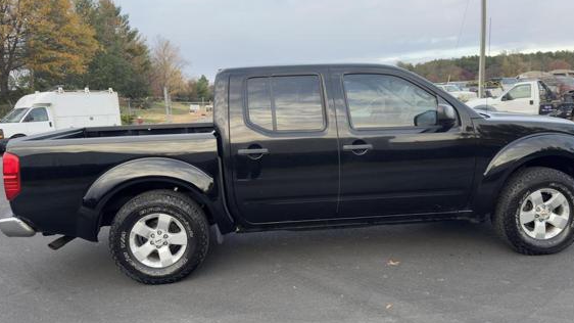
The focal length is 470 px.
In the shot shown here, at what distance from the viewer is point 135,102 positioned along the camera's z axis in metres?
48.1

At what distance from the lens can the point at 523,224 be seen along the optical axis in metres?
4.27

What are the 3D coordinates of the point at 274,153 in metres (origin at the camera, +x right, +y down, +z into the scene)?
(-0.11, -0.07, 4.01)

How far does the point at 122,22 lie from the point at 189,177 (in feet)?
201

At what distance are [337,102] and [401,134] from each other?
634mm

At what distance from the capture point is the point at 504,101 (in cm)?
1551

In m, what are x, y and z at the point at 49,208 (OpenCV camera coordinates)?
(-1.97, 0.39, 3.92)

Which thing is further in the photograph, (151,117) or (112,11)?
(112,11)

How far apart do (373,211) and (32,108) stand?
17.1 m

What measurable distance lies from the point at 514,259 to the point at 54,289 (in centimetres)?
406

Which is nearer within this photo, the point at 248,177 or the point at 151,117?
the point at 248,177

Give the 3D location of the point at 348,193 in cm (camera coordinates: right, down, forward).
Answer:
(55, 28, 414)

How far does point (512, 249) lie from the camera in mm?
4404

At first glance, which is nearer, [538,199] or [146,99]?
[538,199]

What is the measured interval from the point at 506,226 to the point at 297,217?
192cm

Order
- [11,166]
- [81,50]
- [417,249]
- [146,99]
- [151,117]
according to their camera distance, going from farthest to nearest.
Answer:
[146,99] → [151,117] → [81,50] → [417,249] → [11,166]

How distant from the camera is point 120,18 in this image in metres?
57.9

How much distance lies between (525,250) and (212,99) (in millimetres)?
3177

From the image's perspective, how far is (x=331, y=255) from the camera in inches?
179

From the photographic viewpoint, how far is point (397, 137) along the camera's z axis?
13.5 ft

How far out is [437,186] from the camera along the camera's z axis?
4.21 m

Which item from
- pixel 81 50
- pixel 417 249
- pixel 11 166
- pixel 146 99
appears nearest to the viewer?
pixel 11 166

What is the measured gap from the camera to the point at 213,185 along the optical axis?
13.1 ft
